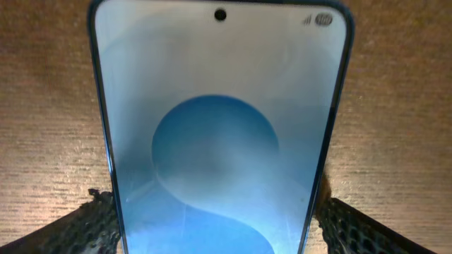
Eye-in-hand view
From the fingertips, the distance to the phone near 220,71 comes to 5.7 centimetres.
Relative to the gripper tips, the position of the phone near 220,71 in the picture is higher.
